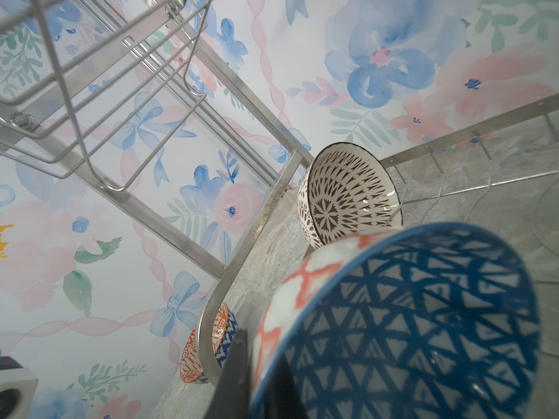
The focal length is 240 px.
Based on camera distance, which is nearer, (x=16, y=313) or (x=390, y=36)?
(x=390, y=36)

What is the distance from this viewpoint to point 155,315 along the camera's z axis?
1.674ft

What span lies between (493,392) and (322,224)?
14.4cm

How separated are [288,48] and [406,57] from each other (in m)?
0.16

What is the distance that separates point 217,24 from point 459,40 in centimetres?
33.7

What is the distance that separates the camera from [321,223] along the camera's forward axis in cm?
22.9

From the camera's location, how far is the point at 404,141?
1.221ft

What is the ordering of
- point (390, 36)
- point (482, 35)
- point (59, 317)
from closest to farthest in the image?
point (482, 35), point (390, 36), point (59, 317)

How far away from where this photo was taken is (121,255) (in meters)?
0.48

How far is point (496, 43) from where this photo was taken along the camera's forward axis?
0.24m

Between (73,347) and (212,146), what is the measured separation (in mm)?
504

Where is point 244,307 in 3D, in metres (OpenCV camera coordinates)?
(-0.069, 0.175, 0.443)

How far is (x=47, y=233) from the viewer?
16.12 inches

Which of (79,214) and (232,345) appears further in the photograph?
(79,214)

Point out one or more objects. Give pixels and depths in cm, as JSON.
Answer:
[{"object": "dark-lattice bowl", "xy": [347, 196], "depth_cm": 27.0}]

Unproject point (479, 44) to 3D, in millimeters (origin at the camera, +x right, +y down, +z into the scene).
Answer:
(192, -149, 251)

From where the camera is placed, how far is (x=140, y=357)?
1.605 ft

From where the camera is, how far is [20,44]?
40.8 cm
